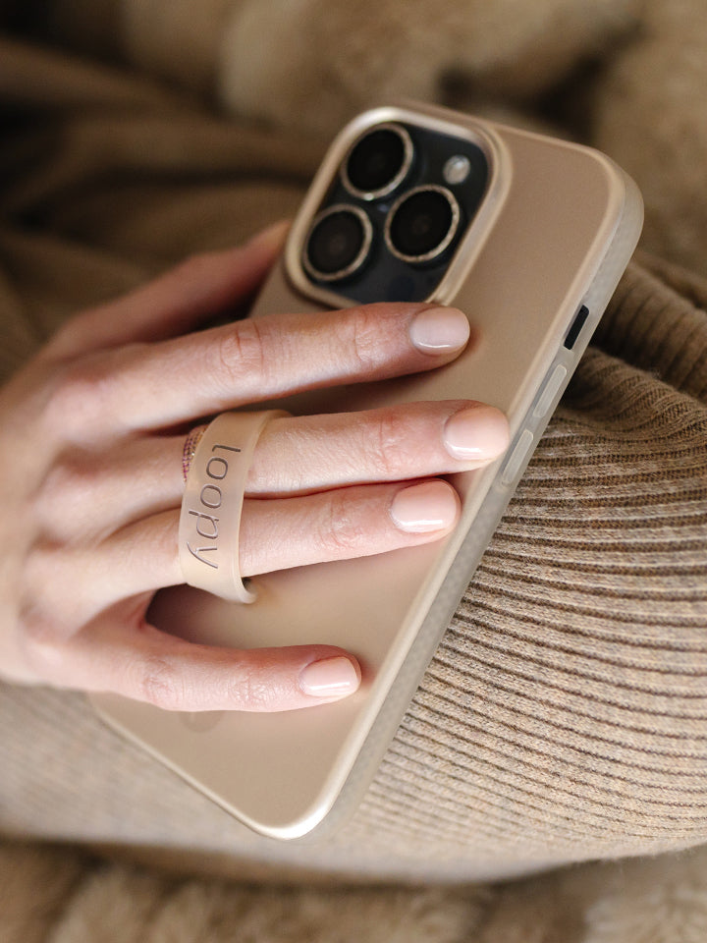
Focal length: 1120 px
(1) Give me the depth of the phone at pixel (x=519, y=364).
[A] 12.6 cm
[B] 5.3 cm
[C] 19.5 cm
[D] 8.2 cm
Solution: C
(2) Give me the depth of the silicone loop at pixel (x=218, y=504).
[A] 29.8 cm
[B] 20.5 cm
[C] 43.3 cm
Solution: B
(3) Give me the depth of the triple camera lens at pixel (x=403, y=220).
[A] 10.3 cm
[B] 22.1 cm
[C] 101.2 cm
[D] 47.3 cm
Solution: B
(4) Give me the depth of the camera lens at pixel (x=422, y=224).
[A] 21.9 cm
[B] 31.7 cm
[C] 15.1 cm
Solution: A
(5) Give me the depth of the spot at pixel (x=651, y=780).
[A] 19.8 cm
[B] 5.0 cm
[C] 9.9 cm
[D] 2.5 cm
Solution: A
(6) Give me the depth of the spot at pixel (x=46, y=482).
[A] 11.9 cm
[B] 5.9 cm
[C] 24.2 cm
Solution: C
